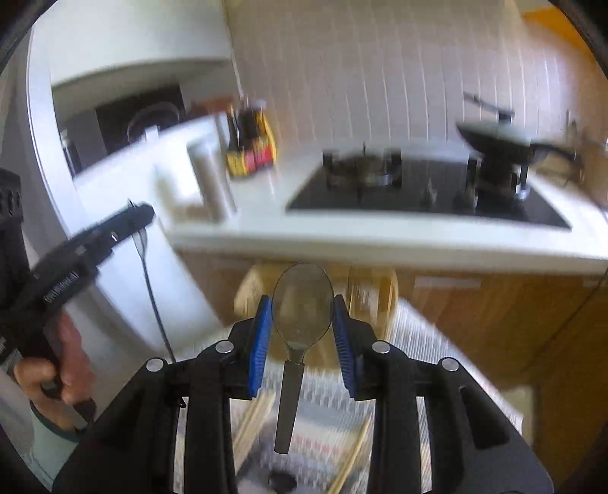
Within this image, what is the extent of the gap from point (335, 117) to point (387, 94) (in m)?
0.218

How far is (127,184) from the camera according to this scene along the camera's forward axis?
0.433 m

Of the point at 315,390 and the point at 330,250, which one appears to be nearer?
the point at 315,390

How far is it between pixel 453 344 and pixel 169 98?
1.412 metres

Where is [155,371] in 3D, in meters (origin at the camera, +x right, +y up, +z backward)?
(-0.052, -0.043, -0.061)

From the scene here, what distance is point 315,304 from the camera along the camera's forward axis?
135 millimetres

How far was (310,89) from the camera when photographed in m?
0.741

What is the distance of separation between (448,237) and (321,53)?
777 mm

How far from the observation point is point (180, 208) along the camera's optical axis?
0.595 metres

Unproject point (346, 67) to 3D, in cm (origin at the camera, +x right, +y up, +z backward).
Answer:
(15.5, 64.8, -65.0)

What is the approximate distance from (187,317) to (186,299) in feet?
0.193

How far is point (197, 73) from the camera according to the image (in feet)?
2.424

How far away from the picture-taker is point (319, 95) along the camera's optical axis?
75.0cm

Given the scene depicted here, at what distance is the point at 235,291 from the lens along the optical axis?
62.2 centimetres

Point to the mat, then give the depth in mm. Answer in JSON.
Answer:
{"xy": [422, 342], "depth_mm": 302}

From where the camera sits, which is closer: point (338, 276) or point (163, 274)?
point (338, 276)

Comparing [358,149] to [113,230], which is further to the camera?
[358,149]

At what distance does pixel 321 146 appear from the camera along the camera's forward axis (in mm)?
875
